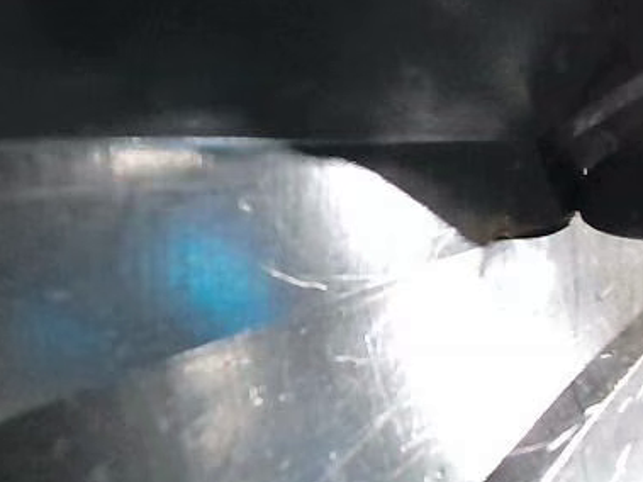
Quick one: depth of the housing @ (350, 389)?
A) 24.1 cm
B) 8.5 cm
C) 40.8 cm
D) 14.3 cm
=> B) 8.5 cm
Quick one: depth of the spot at (214, 313)?
A) 7.6 cm
B) 16.0 cm
C) 33.5 cm
D) 3.6 cm
=> A) 7.6 cm
Quick one: depth of the spot at (168, 289)?
A) 4.3 cm
B) 2.5 cm
C) 7.4 cm
=> C) 7.4 cm
Quick one: depth of the spot at (234, 369)?
A) 16.4 cm
B) 35.5 cm
C) 7.6 cm
D) 3.5 cm
=> C) 7.6 cm
Quick one: depth of the spot at (245, 207)?
A) 30.4 cm
B) 4.3 cm
C) 8.3 cm
D) 15.8 cm
=> C) 8.3 cm
Quick one: depth of the spot at (418, 21)?
A) 7.2 cm
B) 11.4 cm
=> A) 7.2 cm
For this image, determine the depth of the spot at (133, 123).
A) 7.4 cm
B) 5.0 cm
=> A) 7.4 cm
